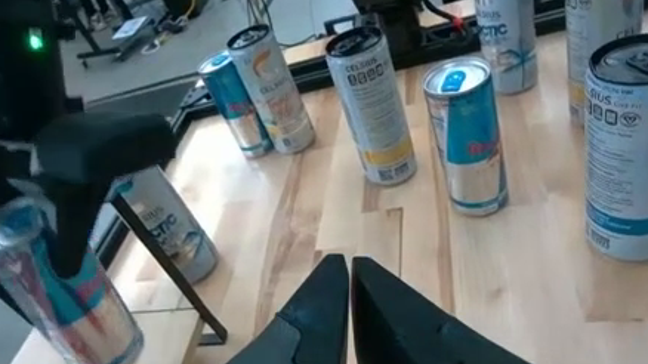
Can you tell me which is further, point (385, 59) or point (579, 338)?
point (385, 59)

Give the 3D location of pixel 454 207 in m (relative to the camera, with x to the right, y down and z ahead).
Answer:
(0.122, 0.024, 0.452)

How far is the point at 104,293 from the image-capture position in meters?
0.306

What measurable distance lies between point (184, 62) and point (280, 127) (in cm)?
326.7

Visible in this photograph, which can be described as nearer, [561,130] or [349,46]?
[349,46]

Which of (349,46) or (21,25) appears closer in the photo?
(21,25)

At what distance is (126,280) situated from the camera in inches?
21.25

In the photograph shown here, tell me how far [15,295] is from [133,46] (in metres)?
4.529

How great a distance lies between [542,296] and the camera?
36.3 cm

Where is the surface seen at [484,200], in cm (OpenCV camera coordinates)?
(14.1, 1.6, 42.8)

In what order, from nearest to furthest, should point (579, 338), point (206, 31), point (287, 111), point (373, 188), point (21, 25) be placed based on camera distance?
1. point (21, 25)
2. point (579, 338)
3. point (373, 188)
4. point (287, 111)
5. point (206, 31)

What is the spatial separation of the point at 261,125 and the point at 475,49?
0.310 metres

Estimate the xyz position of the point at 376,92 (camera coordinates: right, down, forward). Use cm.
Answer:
(4.8, -8.2, 44.3)

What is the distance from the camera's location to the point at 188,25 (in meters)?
4.270

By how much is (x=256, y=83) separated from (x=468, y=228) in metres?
0.290

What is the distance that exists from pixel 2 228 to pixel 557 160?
453 millimetres

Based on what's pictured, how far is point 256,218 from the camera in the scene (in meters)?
0.548

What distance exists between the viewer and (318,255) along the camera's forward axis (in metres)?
0.471

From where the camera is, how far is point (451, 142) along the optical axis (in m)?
0.395

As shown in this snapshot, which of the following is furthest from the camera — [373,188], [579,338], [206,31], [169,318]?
[206,31]

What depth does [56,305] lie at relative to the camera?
0.934 ft

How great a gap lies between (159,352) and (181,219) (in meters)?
0.131

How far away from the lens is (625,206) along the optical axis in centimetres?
32.6
